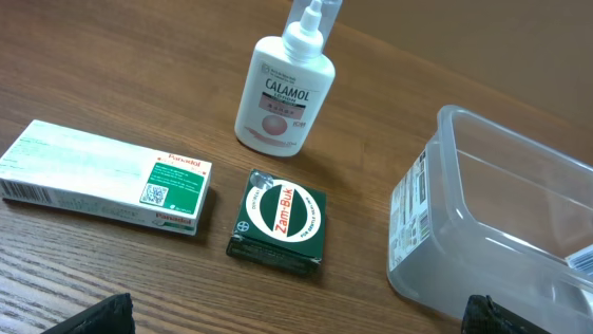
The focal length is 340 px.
> Determine whether the white-and-green carton @ (69, 169) is positioned to the right of the gripper in the frame.
(A) No (B) Yes
(A) No
> how far do the fingers have to go forward to get to the container @ (516, 205)
(A) 20.8 cm (B) 41.3 cm
(A) 20.8 cm
> Are my fingertips within 14 cm of the Calamol bottle @ (291, 72)?
(A) Yes (B) No
(B) No
> Is the small green Zam-Buk box @ (280, 228) beyond where the jaws end up after a 22 cm advance along their pointing direction?
(A) No (B) Yes
(A) No
